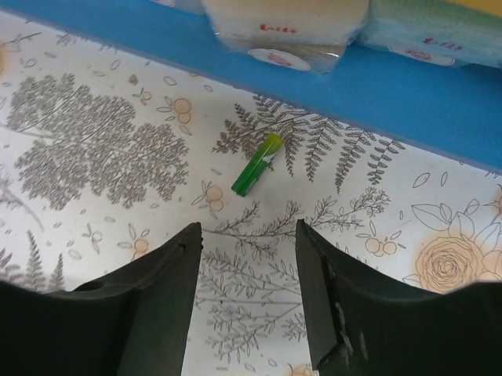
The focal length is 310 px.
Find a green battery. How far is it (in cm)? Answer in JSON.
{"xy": [265, 153], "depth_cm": 18.8}
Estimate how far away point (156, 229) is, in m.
0.20
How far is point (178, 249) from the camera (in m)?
0.11
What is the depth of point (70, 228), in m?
0.21
